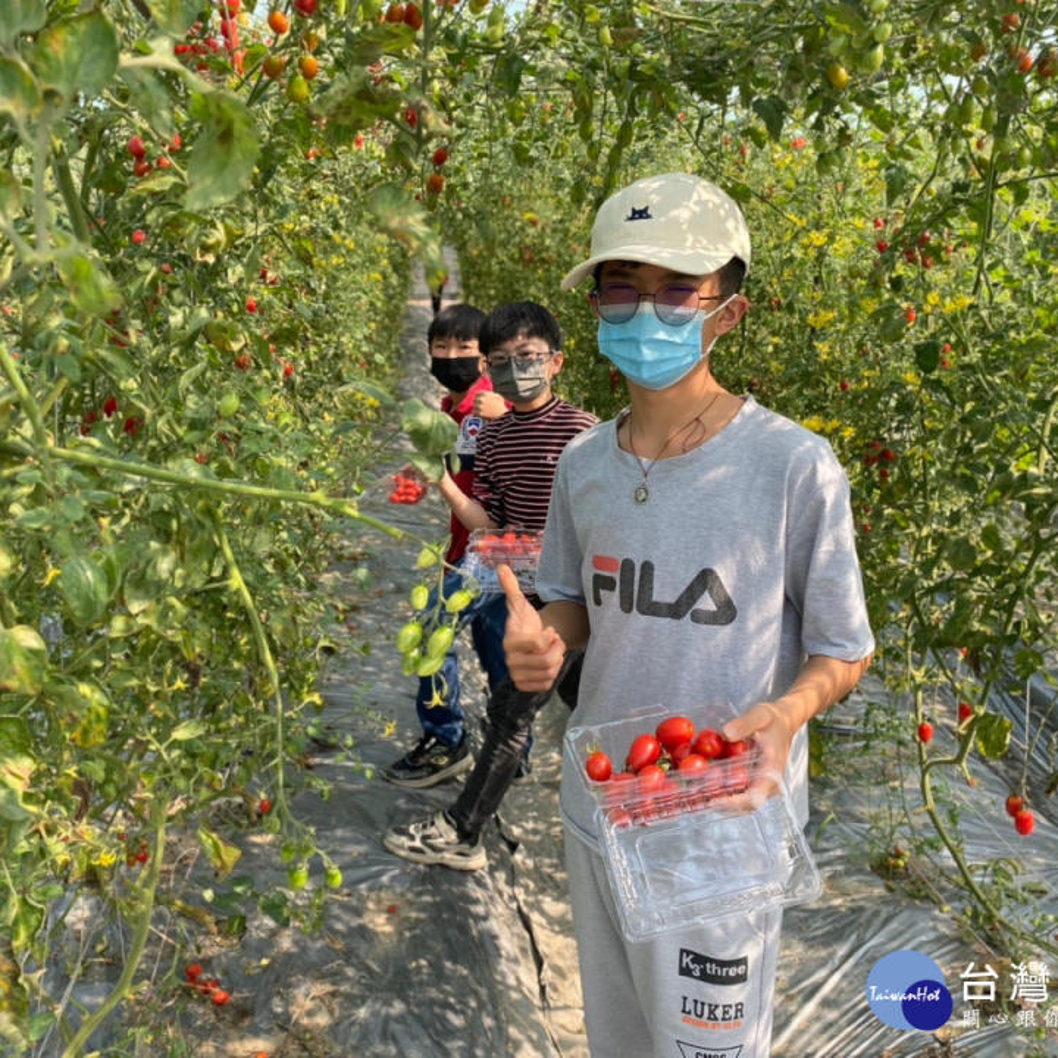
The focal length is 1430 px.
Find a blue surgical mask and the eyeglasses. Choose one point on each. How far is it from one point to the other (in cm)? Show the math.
Blue surgical mask: pixel (654, 346), depth ≈ 166.6 cm
Eyeglasses: pixel (663, 303), depth ≈ 166.6 cm
Gap across the image ≈ 5.1 cm
Depth gap = 166.6 − 166.6 = 0.0 cm
Total distance = √(gap across the image² + depth gap²) = √(5.1² + 0.0²) = 5.1 cm
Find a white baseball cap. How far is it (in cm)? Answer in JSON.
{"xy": [667, 228], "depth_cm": 162.5}
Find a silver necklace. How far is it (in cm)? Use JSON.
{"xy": [676, 432], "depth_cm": 169.6}
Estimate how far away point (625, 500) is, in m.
1.688
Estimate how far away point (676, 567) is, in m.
1.643
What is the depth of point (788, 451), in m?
1.604
